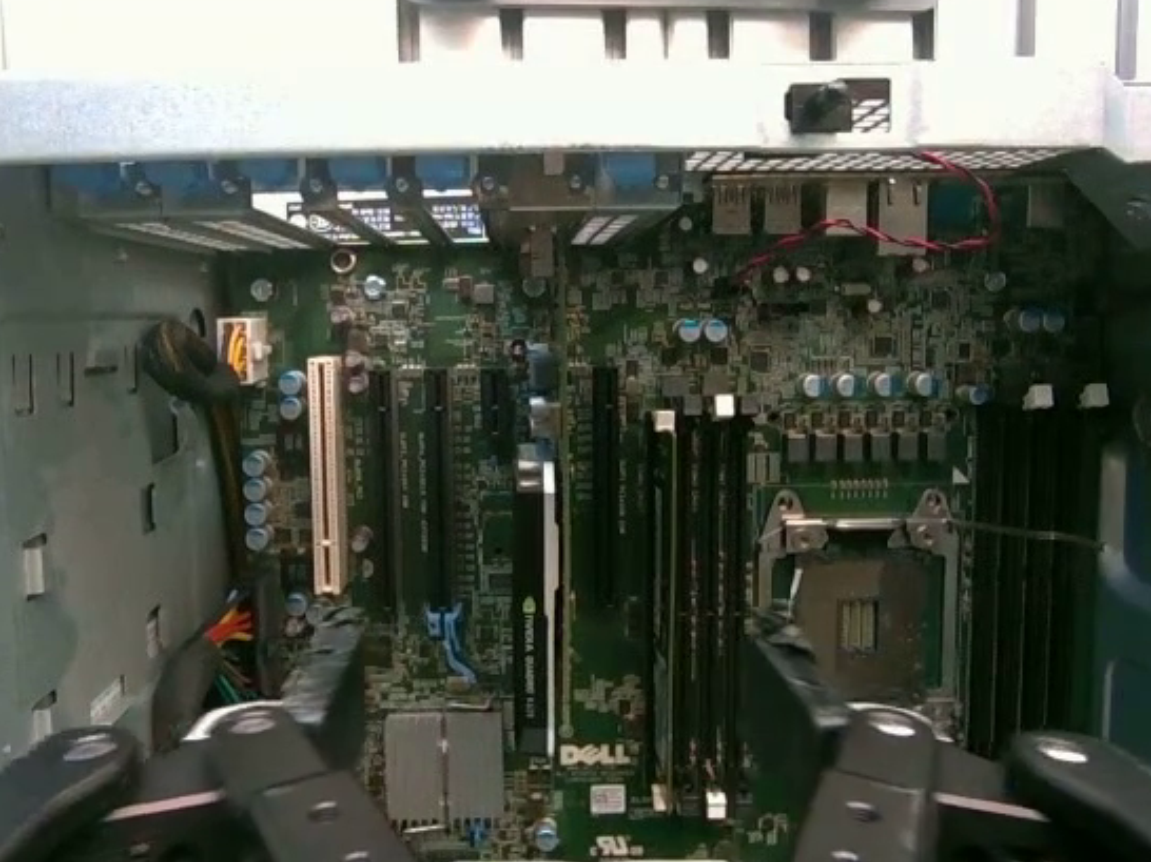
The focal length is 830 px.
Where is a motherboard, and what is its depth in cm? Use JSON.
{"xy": [555, 454], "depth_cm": 24.7}
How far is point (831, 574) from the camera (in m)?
0.311
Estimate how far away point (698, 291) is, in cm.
30.6
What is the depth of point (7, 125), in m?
0.154
